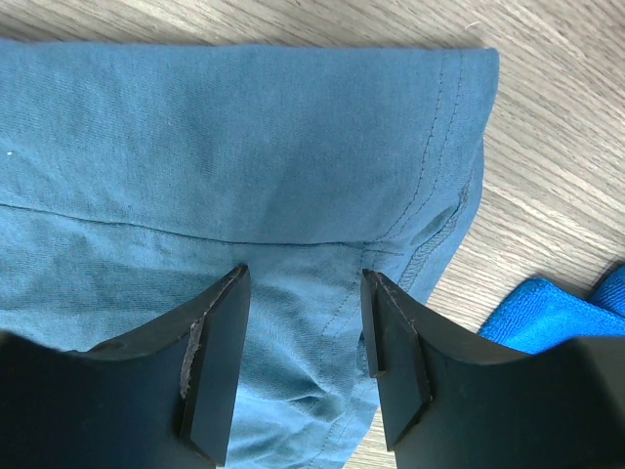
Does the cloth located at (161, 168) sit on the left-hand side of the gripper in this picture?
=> yes
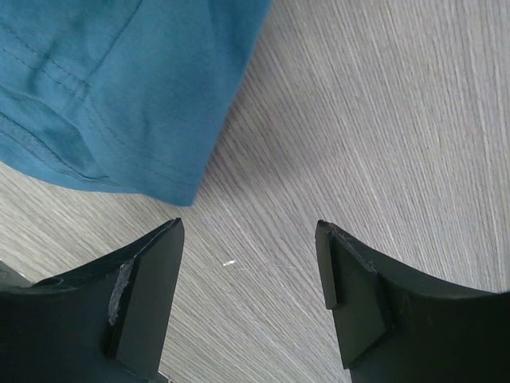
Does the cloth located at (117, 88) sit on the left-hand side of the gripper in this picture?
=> yes
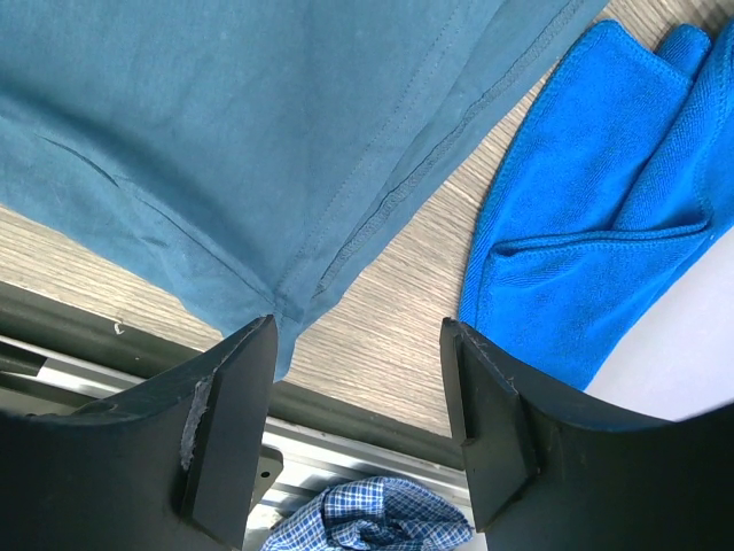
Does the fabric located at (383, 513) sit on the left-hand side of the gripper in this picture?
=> no
